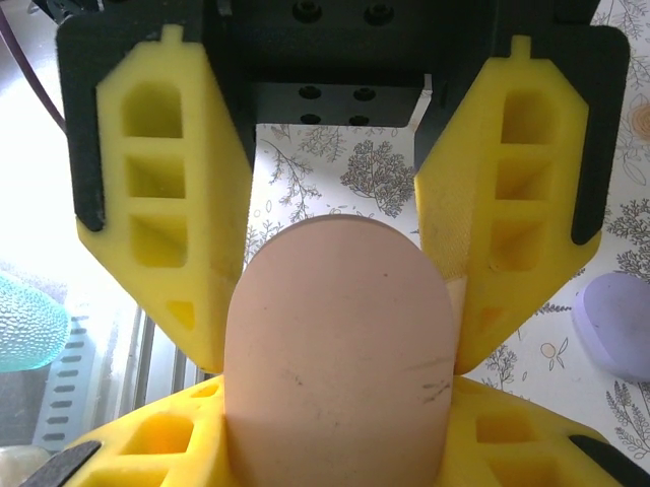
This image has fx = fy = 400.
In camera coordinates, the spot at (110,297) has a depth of 13 inches.
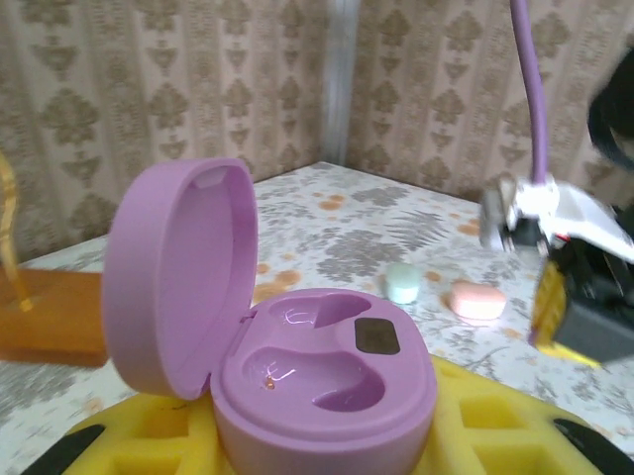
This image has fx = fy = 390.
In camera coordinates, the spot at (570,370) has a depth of 14 inches.
